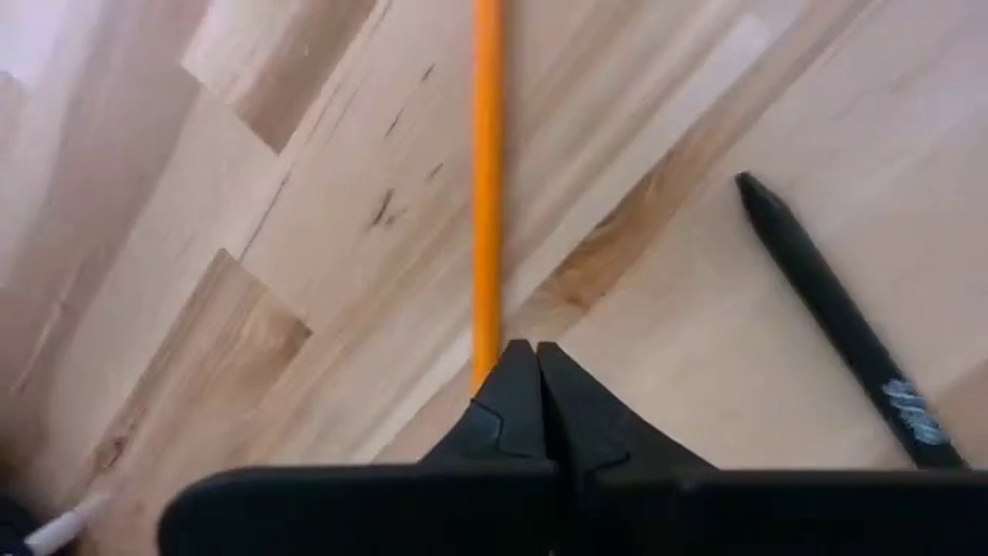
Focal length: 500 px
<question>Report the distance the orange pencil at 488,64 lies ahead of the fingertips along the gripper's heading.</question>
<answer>Looks like 4.7 cm.</answer>
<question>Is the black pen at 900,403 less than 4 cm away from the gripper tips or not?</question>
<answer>no</answer>
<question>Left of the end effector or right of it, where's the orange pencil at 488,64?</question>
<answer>Left, I think.</answer>
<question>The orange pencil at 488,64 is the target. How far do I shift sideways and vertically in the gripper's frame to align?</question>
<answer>It's 1.3 cm to the left and 6.5 cm up in the gripper's frame.</answer>
